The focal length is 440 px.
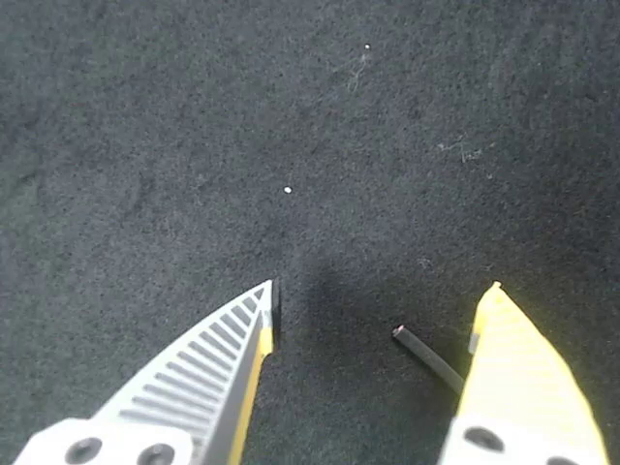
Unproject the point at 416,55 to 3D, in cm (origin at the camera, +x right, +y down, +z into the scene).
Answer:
(3.7, -5.4, 13.9)

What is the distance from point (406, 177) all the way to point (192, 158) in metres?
0.069

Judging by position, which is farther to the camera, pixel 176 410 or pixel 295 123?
pixel 295 123

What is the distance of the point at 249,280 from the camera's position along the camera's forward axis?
14.4 centimetres

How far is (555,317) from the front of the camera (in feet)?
0.477

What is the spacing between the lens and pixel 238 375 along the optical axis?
0.092 meters

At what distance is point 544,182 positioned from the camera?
0.142 m

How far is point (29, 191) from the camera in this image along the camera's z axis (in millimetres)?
142

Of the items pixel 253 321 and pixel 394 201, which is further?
pixel 394 201

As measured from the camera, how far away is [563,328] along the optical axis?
0.478ft

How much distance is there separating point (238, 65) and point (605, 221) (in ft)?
0.421

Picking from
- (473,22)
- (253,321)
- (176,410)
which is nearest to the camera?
(176,410)

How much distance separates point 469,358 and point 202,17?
0.139m

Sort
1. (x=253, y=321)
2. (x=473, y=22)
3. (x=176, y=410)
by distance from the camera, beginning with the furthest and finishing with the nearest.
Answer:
1. (x=473, y=22)
2. (x=253, y=321)
3. (x=176, y=410)

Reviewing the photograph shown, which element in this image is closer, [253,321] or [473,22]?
[253,321]

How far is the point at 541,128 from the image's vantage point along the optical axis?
14.1 cm

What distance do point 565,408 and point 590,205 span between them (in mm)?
86

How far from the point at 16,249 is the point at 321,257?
9.9 centimetres

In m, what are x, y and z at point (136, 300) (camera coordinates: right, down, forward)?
(-0.054, 0.024, 0.145)

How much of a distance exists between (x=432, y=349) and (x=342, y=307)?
3.3cm

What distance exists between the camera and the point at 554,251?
5.66 inches

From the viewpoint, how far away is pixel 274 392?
147mm

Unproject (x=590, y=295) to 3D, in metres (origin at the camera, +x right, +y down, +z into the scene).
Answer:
(0.095, 0.023, 0.145)
